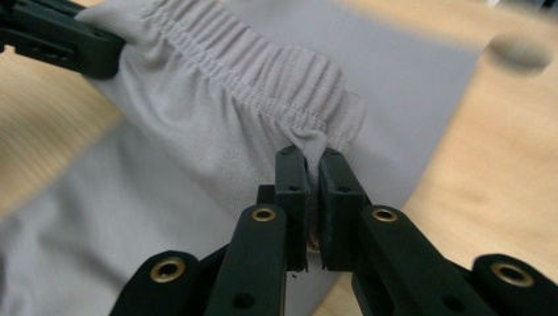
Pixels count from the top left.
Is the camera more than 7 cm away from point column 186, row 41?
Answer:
yes
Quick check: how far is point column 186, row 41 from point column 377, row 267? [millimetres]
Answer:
~112 mm
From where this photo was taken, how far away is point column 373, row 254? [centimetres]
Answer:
~6.3 cm
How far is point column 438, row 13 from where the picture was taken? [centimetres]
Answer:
~28.5 cm
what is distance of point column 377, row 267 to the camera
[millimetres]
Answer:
~61 mm
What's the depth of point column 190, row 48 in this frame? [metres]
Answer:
~0.121 m
